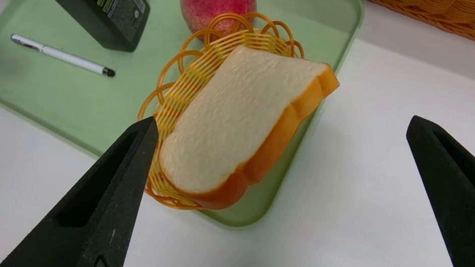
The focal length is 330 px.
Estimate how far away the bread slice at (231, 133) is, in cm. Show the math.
Physical size ≈ 12.8 cm
Edges: (182, 194), (293, 58)
Apparent size = √((293 − 182)² + (194 − 58)²) = 176 px
Depth = focal length × physical size / apparent size = 330 × 12.8 / 176 = 24.0 cm
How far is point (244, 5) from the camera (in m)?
0.29
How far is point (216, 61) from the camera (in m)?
0.30
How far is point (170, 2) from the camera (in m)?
0.37
